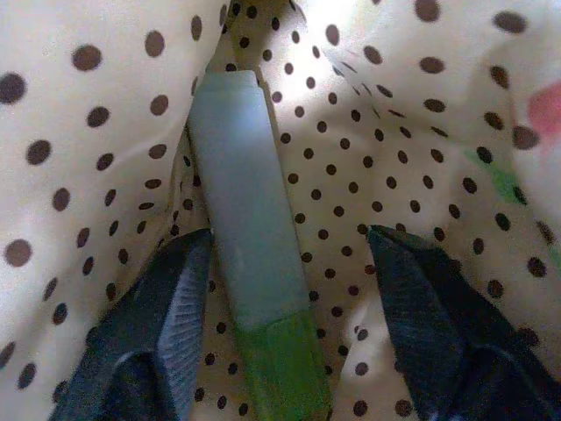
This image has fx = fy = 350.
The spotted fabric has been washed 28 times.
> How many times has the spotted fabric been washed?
The spotted fabric has been washed 28 times.
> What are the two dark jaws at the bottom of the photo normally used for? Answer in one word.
Gripping
> So which is further, the spot at (250, 264) or the spot at pixel (117, 245)?
the spot at (250, 264)
> The spot at pixel (216, 276) — depth? No need to be exact.
roughly 11 centimetres
> Camera distance of the spot at pixel (170, 17)? No need to be exact.
roughly 6 centimetres
> Which is nearer to the camera, would you say: the spot at pixel (336, 403) or the spot at pixel (476, 262)?
the spot at pixel (476, 262)
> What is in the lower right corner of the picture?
It is one of the gripper's dark fingers.
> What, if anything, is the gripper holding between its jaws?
Nothing; the jaws are open
